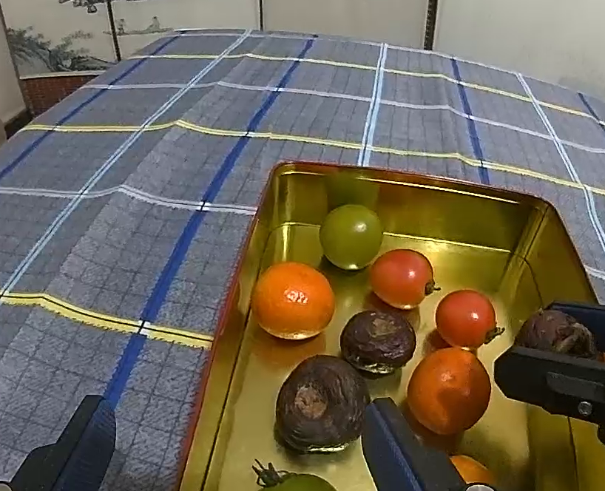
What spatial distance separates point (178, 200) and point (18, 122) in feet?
5.45

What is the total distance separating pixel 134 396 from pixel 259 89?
0.36 metres

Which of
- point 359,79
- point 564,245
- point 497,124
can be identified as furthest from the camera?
point 359,79

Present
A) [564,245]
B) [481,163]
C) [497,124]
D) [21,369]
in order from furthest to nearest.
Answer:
[497,124], [481,163], [564,245], [21,369]

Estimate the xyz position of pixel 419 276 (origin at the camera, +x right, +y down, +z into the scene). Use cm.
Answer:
(6.2, 1.6, 23.2)

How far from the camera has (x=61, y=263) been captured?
256 millimetres

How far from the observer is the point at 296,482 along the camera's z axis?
5.63 inches

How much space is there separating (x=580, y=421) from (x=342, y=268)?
15.6cm

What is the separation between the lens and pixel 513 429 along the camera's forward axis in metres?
0.19

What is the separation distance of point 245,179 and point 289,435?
210mm

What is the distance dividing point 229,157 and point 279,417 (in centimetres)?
23.4

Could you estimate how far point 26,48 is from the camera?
1.33m

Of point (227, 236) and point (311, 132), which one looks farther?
point (311, 132)

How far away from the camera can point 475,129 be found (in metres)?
0.43

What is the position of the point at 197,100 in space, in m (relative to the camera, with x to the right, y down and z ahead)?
(-0.105, -0.152, 0.446)

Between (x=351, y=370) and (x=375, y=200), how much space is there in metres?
0.12

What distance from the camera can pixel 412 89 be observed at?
491 mm

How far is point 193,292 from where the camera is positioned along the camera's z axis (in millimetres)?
249

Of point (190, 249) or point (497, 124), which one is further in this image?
point (497, 124)

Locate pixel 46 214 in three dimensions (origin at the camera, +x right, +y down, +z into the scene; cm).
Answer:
(-18.8, -2.6, 29.8)

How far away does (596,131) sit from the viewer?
0.47m

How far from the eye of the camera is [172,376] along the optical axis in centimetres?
20.8
